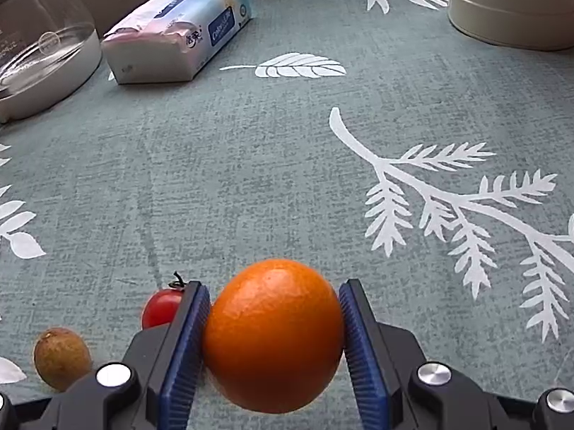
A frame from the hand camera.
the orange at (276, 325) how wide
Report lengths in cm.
3.5 cm
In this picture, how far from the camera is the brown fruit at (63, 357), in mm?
149 mm
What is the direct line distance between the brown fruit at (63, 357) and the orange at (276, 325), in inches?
4.2 in
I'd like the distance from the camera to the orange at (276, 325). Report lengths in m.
0.098 m
